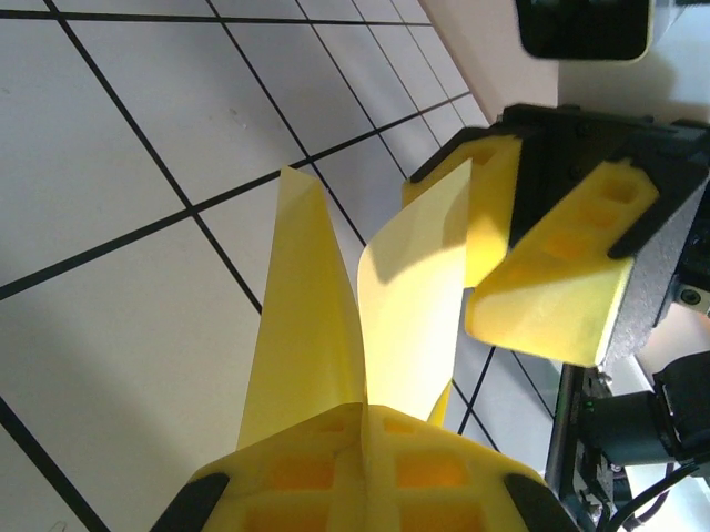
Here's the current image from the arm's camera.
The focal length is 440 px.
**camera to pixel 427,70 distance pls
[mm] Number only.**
496

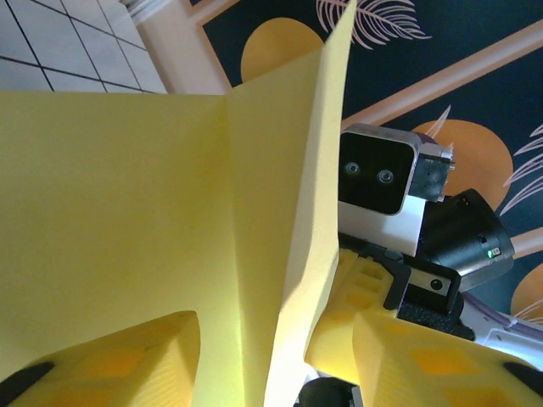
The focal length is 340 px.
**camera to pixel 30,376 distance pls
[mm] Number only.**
60

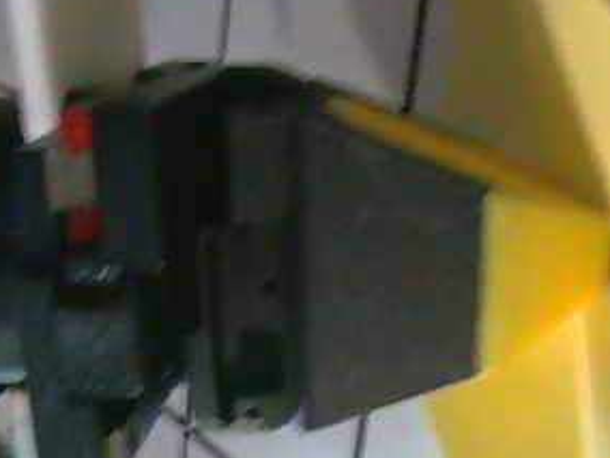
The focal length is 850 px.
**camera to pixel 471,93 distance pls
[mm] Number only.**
202

